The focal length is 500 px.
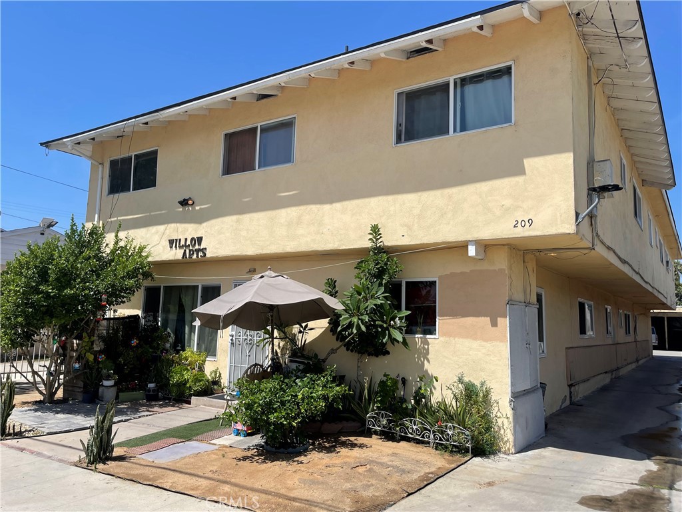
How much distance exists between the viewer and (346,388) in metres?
8.38

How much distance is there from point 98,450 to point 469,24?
8.29 m

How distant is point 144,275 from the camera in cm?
1173

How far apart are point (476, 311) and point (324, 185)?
12.4 ft

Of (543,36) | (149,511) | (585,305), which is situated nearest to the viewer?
(149,511)

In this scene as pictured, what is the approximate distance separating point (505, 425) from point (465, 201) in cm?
359

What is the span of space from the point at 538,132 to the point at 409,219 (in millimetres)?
2467

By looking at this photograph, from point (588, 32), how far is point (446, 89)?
238 centimetres

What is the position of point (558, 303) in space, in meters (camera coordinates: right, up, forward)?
(5.13, -1.11, 11.86)

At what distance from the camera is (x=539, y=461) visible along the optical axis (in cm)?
741

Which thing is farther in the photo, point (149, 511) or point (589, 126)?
point (589, 126)

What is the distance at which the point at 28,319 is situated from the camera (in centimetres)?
989

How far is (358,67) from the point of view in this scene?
9398 mm

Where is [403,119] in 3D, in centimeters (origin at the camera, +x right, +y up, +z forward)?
(115, 250, 921)

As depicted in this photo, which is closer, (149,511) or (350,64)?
(149,511)

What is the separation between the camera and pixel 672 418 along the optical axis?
432 inches

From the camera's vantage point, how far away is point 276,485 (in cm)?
606

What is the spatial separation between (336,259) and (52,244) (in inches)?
241

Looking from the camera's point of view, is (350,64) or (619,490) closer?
(619,490)

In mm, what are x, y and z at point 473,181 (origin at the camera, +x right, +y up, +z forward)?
(2166, 1222, 8195)

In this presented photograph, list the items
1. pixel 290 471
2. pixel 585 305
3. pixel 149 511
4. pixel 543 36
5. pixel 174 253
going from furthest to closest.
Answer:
pixel 585 305
pixel 174 253
pixel 543 36
pixel 290 471
pixel 149 511

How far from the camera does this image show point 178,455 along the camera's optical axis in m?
7.32

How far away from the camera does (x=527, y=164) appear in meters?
7.75
